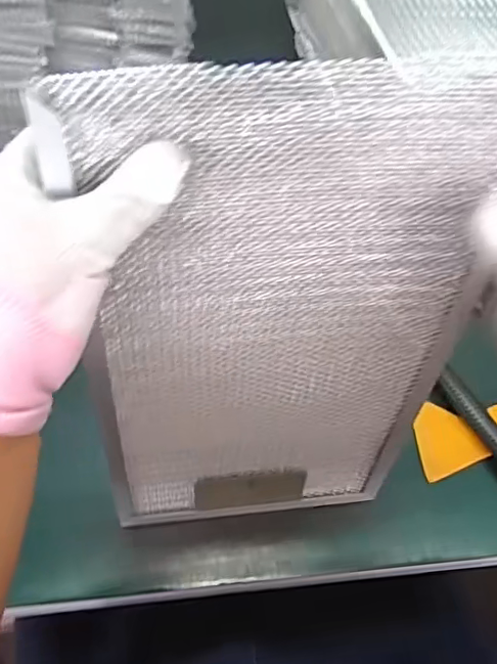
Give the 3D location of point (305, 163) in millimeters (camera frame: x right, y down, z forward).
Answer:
(22, -68, 253)

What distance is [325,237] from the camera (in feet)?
0.925

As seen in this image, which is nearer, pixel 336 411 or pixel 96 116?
pixel 96 116

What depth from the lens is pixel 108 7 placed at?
57.5 centimetres

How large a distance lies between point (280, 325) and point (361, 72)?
128 mm

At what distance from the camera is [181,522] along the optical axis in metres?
0.451

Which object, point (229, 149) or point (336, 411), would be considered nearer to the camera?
point (229, 149)

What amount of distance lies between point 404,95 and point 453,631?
465mm

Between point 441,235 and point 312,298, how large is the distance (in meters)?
0.066

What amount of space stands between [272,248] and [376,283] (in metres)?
0.061

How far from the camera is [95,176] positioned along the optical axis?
22.9cm

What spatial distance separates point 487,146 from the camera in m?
0.253

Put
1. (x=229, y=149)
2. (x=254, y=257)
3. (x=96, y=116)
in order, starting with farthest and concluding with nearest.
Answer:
(x=254, y=257)
(x=229, y=149)
(x=96, y=116)

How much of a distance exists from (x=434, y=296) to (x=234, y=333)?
4.09 inches

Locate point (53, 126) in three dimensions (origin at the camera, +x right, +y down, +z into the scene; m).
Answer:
(-0.070, -0.073, 0.210)

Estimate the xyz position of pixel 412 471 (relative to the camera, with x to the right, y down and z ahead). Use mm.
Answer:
(138, 120, 492)

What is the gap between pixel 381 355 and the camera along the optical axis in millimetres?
344

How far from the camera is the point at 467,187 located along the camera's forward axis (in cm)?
26.7

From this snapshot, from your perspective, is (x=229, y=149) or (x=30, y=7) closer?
(x=229, y=149)

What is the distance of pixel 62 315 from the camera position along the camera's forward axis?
0.212m

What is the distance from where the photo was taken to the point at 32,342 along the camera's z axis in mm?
210

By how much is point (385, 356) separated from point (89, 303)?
0.188 m

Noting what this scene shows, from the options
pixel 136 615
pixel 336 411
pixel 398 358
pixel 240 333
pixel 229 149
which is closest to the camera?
pixel 229 149
